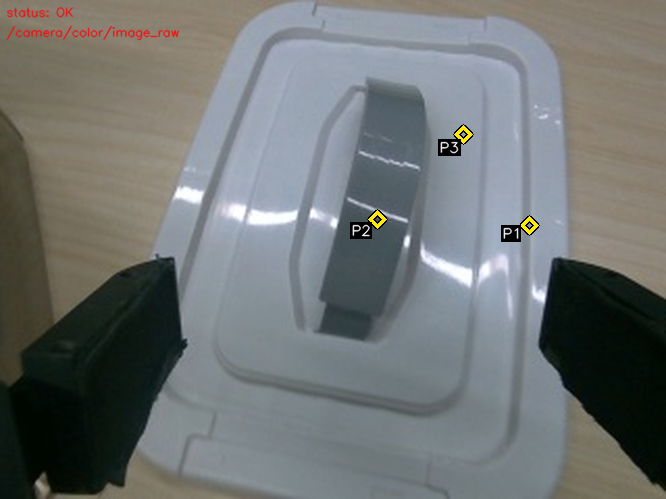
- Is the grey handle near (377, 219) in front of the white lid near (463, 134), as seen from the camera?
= yes
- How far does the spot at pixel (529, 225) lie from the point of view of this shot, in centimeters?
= 20
